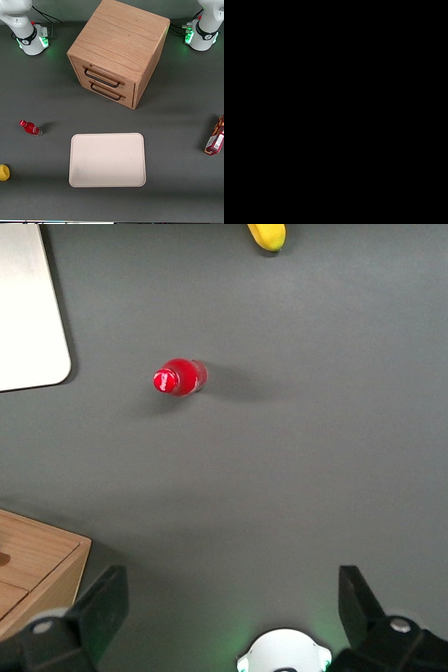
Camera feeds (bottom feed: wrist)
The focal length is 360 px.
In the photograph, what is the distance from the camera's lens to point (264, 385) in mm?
605

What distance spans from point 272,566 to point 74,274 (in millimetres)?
604

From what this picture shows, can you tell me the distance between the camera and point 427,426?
23.88 inches

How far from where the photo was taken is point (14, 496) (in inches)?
26.42

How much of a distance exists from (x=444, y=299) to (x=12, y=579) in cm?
79.5

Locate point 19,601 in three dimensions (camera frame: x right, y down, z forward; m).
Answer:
(-0.280, 0.211, 0.512)

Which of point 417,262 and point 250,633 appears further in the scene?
point 250,633

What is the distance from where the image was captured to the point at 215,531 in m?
0.671

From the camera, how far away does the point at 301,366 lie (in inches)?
23.39

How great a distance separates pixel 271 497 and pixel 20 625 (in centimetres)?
41.8

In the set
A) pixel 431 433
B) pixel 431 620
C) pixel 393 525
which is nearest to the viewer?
pixel 431 433

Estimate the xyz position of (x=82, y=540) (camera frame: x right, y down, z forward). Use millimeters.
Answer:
(-259, 170, 680)

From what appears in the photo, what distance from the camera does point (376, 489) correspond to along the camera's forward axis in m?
0.637

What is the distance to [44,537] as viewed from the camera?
658 mm

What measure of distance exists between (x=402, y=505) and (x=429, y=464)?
0.294 ft

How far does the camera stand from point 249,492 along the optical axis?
65.0 cm

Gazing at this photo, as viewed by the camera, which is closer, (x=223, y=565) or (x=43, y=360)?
(x=43, y=360)

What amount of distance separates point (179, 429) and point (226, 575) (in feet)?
0.966

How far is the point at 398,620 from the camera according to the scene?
0.307ft

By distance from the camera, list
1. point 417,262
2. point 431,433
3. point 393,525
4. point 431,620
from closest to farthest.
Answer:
point 417,262 < point 431,433 < point 393,525 < point 431,620

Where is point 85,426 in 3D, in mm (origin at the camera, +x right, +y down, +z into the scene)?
(-237, -36, 636)

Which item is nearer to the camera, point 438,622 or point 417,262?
point 417,262

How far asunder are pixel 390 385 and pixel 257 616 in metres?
0.508
